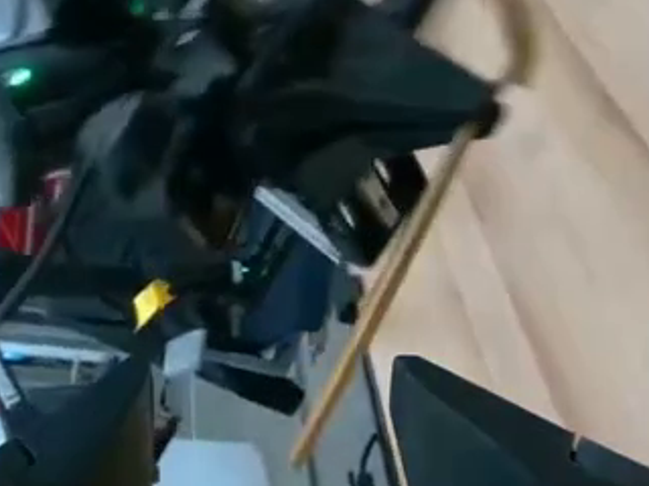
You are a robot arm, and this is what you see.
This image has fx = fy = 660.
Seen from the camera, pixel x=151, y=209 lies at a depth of 0.245 meters.
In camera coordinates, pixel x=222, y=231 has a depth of 0.261 meters.
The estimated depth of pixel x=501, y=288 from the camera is 0.515 meters.
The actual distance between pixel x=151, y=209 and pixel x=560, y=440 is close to 0.193 meters.
